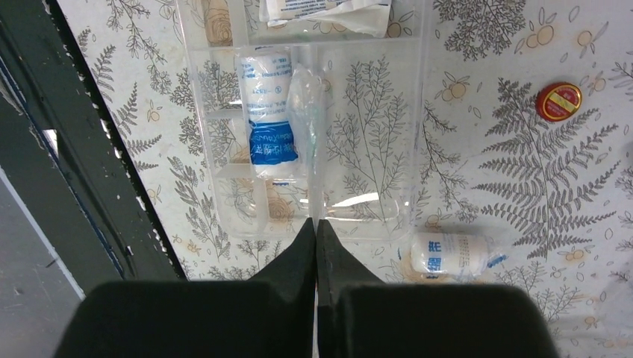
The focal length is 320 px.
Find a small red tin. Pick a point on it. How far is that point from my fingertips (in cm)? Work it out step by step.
Where the fingertips would meet: pixel (317, 222), depth ≈ 14.9 cm
Small red tin: pixel (559, 98), depth ≈ 21.3 cm
Ahead = object depth - fingertip depth = 21.3 - 14.9 = 6.4 cm
Right of the fingertips ≈ 16.1 cm
Down from the fingertips ≈ -7.4 cm
Total distance = √(ahead² + right² + down²) = √(6.4² + 16.1² + (-7.4)²) = 18.8 cm
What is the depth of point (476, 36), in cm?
21.0
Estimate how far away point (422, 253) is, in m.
0.25
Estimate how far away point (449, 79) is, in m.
0.22
